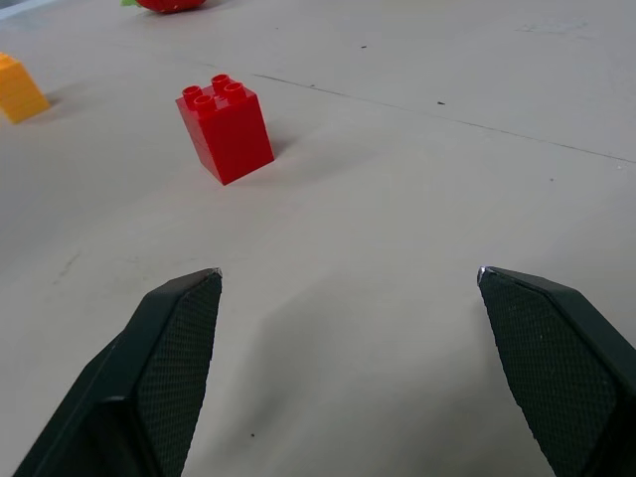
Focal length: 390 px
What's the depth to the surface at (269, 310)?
Roughly 12.6 cm.
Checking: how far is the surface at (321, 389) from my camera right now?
Roughly 10.6 cm.
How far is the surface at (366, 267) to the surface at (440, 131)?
Roughly 9.6 cm.
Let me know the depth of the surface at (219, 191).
Roughly 18.9 cm.
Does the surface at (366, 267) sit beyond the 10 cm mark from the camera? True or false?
True.
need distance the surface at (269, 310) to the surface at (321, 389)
Roughly 3.1 cm.
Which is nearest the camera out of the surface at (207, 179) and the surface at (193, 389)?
The surface at (193, 389).
